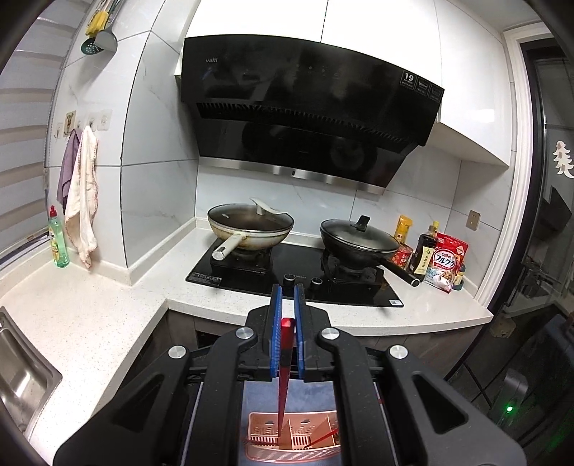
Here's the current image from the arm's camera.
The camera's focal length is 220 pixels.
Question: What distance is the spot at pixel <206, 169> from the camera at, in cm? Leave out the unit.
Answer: 99.9

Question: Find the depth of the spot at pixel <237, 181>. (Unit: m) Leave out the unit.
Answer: 1.027

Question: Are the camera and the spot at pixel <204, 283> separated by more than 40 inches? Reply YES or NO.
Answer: NO

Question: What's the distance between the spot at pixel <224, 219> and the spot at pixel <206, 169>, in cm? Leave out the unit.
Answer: 42.1

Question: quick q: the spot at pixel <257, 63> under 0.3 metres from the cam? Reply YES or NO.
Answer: NO

